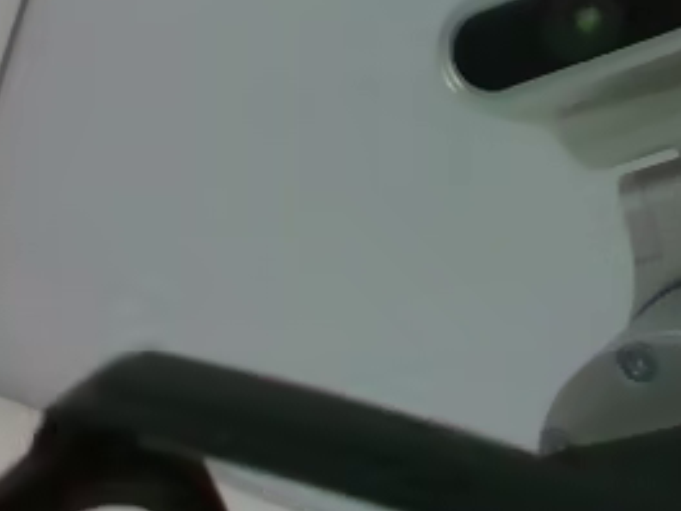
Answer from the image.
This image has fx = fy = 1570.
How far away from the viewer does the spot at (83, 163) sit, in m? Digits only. 0.781
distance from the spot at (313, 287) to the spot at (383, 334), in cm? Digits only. 4.0
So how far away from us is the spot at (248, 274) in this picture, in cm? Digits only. 76.5
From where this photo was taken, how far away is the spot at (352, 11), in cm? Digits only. 73.8
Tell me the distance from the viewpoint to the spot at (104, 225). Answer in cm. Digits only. 78.1
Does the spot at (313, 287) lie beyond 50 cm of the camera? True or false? true
